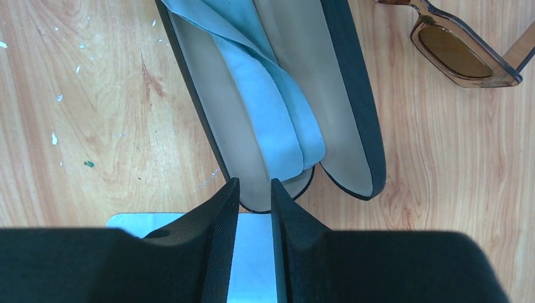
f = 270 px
**What's the left-right separation from the fingertips to the light-blue cloth near (279,110) in cm?**
right by 1.4 cm

**By how much should the gripper move forward to bring its tips level with the light-blue cloth near (279,110) in cm?**
around 4.0 cm

